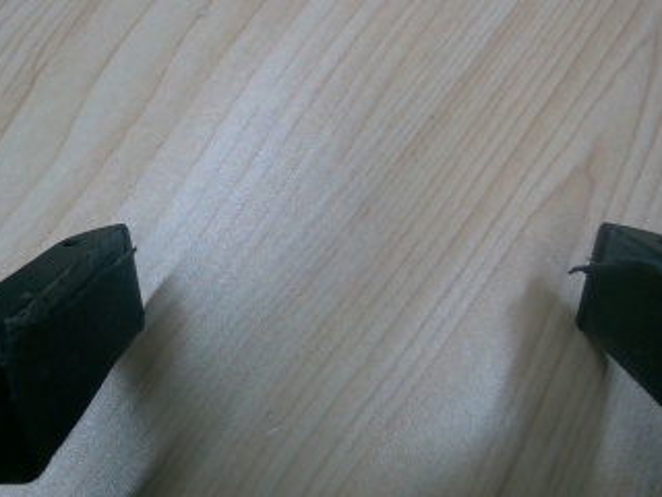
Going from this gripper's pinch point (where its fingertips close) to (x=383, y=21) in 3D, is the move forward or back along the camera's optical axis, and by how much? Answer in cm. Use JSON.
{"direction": "forward", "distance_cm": 1.9}

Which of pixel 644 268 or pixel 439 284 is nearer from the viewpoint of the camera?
pixel 644 268

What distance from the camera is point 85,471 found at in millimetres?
88

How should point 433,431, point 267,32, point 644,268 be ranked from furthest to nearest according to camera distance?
1. point 267,32
2. point 433,431
3. point 644,268

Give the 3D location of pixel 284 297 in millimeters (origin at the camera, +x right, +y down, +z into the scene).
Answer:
(-11, 11, 102)

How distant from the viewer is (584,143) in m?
0.12

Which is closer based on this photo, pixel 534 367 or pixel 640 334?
pixel 640 334

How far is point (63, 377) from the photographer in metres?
0.06

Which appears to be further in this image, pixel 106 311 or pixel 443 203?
pixel 443 203

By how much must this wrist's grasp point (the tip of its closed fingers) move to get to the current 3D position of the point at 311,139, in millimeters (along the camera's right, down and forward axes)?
(-14, -30, 4)

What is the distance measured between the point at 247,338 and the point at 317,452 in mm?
28

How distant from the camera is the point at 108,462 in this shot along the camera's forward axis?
8.9 centimetres

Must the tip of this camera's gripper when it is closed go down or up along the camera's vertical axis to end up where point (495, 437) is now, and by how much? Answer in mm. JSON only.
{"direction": "down", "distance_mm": 37}

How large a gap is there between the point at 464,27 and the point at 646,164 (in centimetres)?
6.2

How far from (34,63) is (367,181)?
0.324ft

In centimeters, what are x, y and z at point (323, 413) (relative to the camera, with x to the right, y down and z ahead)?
(-0.2, 3.4, 9.3)

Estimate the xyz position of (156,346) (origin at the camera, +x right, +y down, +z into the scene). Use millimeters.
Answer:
(-38, 21, 97)

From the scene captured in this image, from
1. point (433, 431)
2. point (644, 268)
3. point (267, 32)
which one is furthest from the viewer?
point (267, 32)

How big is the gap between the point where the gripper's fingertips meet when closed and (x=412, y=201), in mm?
17

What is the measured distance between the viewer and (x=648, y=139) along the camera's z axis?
0.389 ft

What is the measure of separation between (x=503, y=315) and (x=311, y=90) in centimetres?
7.6

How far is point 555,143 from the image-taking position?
11.7 cm

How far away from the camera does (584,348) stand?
0.10 meters

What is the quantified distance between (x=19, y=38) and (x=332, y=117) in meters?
0.09

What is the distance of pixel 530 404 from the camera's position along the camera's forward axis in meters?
0.10

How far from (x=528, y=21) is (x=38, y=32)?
14.3 centimetres

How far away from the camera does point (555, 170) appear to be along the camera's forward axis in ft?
0.38
